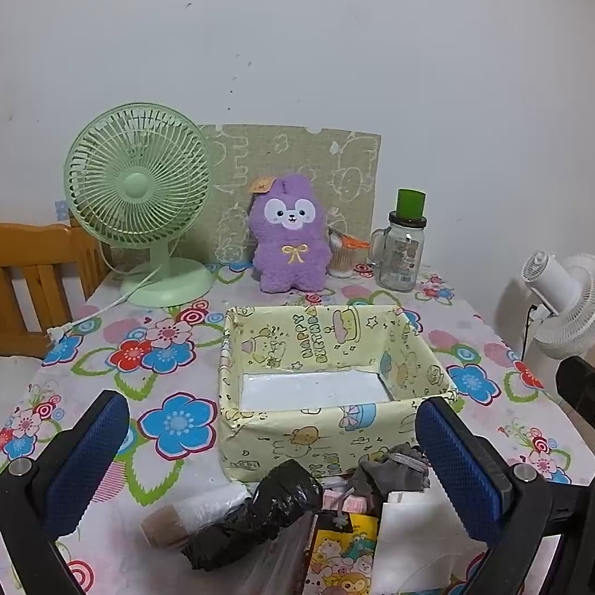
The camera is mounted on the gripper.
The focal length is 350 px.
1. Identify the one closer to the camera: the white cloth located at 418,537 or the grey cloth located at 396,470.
white cloth
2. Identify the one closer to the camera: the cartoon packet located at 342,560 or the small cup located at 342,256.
cartoon packet
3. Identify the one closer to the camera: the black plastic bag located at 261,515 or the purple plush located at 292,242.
black plastic bag
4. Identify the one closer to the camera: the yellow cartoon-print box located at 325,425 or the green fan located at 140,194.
yellow cartoon-print box
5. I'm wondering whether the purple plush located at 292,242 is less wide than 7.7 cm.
no
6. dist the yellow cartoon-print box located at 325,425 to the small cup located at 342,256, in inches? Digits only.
18.1
